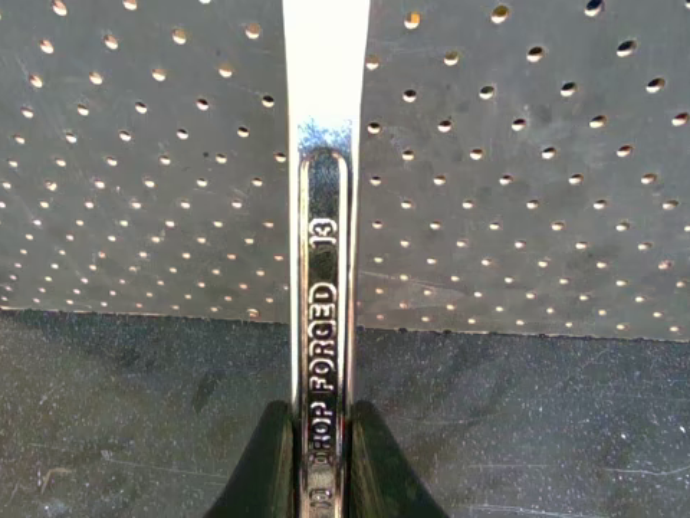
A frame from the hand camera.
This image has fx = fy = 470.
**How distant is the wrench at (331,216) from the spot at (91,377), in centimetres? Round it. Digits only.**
28

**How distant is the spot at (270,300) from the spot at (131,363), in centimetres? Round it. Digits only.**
10

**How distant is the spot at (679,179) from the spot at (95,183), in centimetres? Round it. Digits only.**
25

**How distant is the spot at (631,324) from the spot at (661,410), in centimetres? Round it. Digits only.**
5

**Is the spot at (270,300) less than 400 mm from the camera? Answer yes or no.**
yes

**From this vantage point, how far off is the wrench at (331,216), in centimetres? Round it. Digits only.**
8

